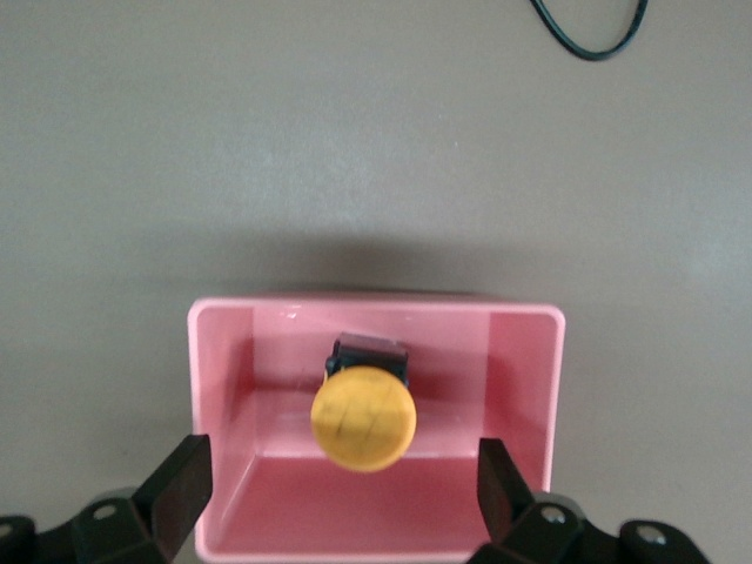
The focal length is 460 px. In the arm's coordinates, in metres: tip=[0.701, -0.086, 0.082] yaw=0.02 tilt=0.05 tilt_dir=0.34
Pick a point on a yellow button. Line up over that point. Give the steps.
Yellow button: pixel (364, 417)
Going straight down, the gripper lands at: (349, 449)
Error right in the picture ≈ 0.006 m
Error up in the picture ≈ 0.012 m
Picture right, in the arm's axes = (cos(yaw), sin(yaw)) = (cos(0.02), sin(0.02)) = (1.000, 0.020)
Picture up, in the arm's axes = (-sin(yaw), cos(yaw)) = (-0.020, 1.000)
Move = error right * picture right + error up * picture up = 0.006 * (1.000, 0.020) + 0.012 * (-0.020, 1.000) = (0.006, 0.012) m
New position = tip + move = (0.701, -0.086) + (0.006, 0.012) = (0.707, -0.074) m
Distance to move = sqrt(0.006^2 + 0.012^2) = 0.013 m
Lined up to begin with (within 0.02 m)? 0.013 < 0.02, so yes
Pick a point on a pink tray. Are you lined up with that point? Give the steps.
Pink tray: pixel (484, 367)
Going straight down, the gripper lands at: (349, 449)
Error right in the picture ≈ 0.074 m
Error up in the picture ≈ 0.005 m
Picture right, in the arm's axes = (cos(yaw), sin(yaw)) = (cos(0.02), sin(0.02)) = (1.000, 0.020)
Picture up, in the arm's axes = (-sin(yaw), cos(yaw)) = (-0.020, 1.000)
Move = error right * picture right + error up * picture up = 0.074 * (1.000, 0.020) + 0.005 * (-0.020, 1.000) = (0.074, 0.006) m
New position = tip + move = (0.701, -0.086) + (0.074, 0.006) = (0.775, -0.080) m
Distance to move = sqrt(0.074^2 + 0.006^2) = 0.074 m
Lined up (within 0.02 m)? 0.074 >= 0.02, so no
